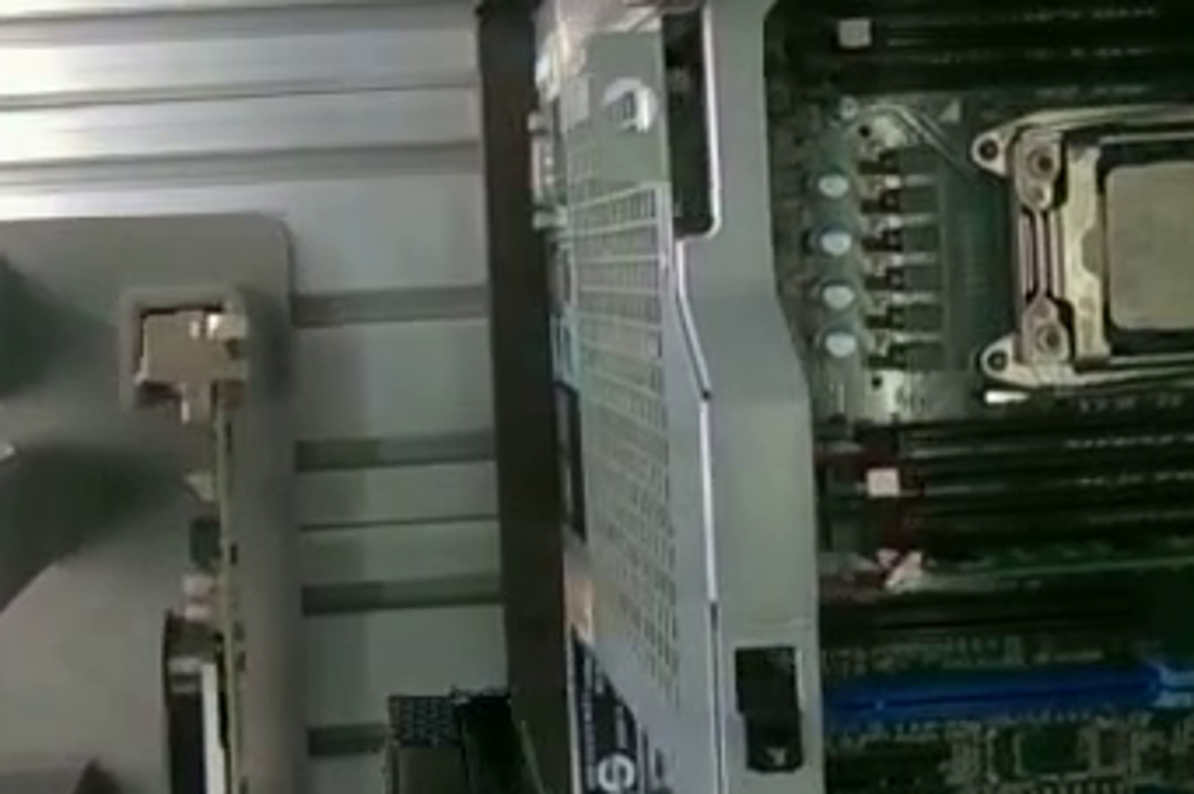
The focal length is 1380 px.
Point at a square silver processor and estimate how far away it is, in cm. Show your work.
Position in the image: (1164, 215)
Edges: (1155, 105), (1168, 381)
Apparent size = sqrt((1168 - 1155)^2 + (381 - 105)^2) = 276 px
True size: about 7.3 cm
Depth = focal length * true size / apparent size = 1380 * 7.3 / 276 = 36.5 cm
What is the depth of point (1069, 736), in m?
0.37
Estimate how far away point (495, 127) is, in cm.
36.0
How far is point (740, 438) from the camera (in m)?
0.21
